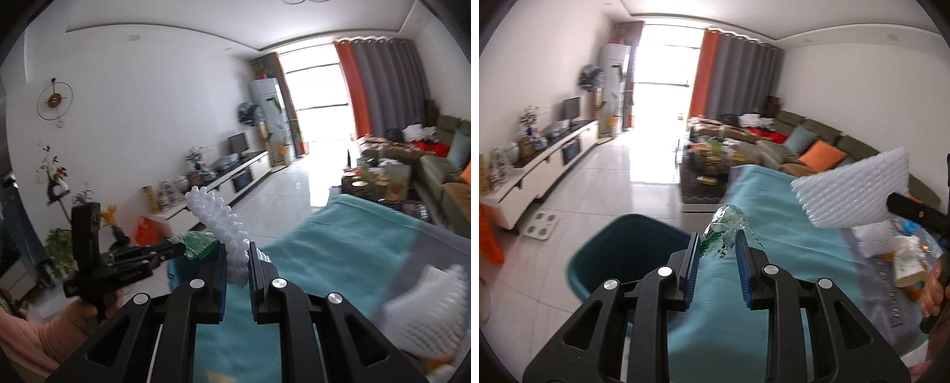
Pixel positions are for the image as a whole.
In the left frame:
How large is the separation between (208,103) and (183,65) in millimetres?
731

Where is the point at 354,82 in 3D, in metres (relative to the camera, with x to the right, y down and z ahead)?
(2.133, -2.035, 2.366)

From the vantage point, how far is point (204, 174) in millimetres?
2186

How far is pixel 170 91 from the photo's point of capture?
198.4 centimetres

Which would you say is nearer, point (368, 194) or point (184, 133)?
point (368, 194)

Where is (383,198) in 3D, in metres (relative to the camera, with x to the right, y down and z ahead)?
(0.777, 0.019, 0.728)

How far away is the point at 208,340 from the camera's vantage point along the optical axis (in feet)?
0.582

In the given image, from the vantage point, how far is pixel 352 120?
9.009ft

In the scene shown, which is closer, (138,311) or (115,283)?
(138,311)

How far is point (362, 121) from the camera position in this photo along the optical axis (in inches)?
103.07

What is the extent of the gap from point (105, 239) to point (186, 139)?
4.964ft

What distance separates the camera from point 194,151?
7.281ft

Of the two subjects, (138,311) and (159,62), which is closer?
(138,311)

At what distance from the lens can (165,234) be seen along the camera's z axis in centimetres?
169.9

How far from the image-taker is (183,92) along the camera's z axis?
213.1 cm

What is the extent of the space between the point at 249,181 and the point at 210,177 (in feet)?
2.057

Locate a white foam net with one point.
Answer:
[223,224]

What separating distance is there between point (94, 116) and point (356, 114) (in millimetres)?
3905
